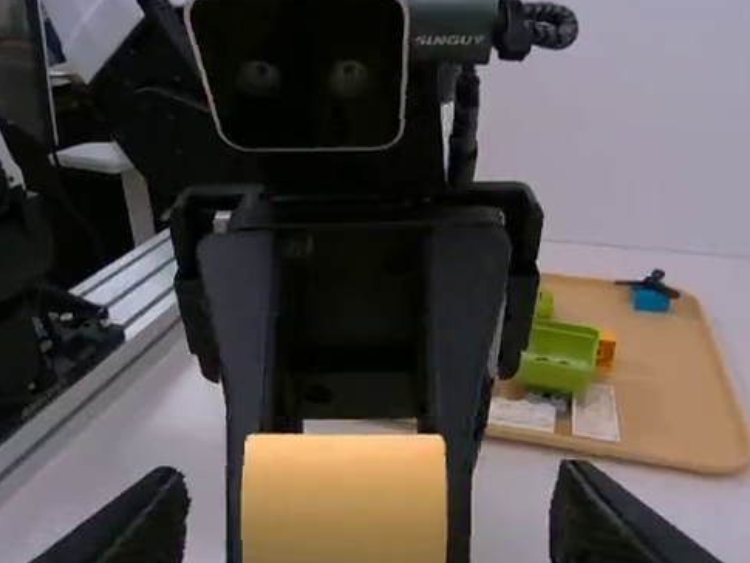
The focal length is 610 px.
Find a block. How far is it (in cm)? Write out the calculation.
Position in the image: (342, 512)
Edge pixels: (242, 534), (446, 534)
Size in pixels = 446 - 242 = 204 px
Real size ≈ 3.1 cm
Depth = focal length * real size / size in pixels = 610 * 3.1 / 204 = 9.3 cm
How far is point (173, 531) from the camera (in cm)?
9.0
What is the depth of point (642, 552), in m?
0.065
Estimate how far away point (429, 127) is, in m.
0.146
